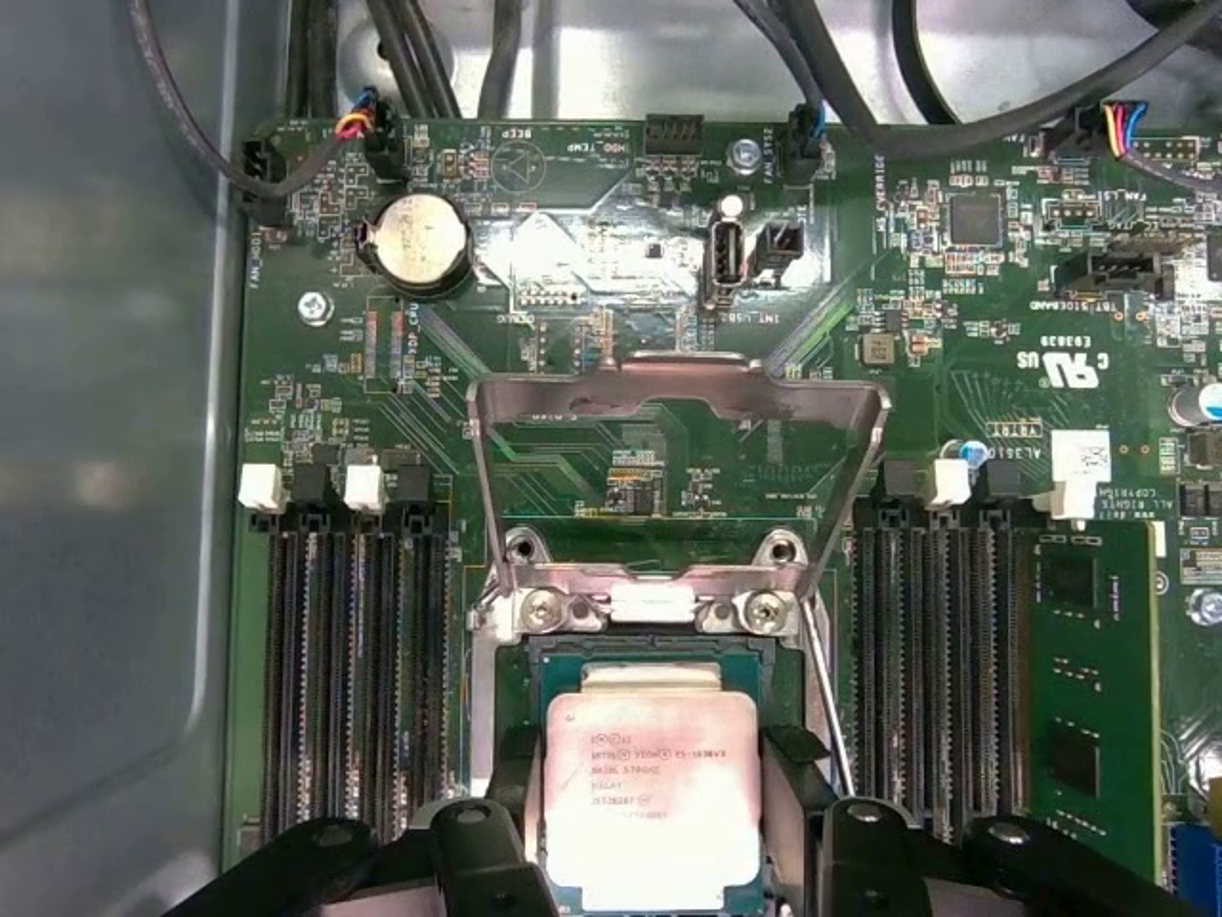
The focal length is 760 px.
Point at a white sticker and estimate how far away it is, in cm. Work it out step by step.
Pixel: (1079, 449)
Edge pixels: (1053, 455), (1110, 455)
Apparent size = 1110 - 1053 = 57 px
True size ≈ 1.3 cm
Distance from the camera = focal length × true size / apparent size = 760 × 1.3 / 57 = 17.3 cm
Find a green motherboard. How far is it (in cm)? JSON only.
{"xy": [1024, 295], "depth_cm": 16.8}
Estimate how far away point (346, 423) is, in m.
0.17
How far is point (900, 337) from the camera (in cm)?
16.7
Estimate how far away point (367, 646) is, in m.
0.16
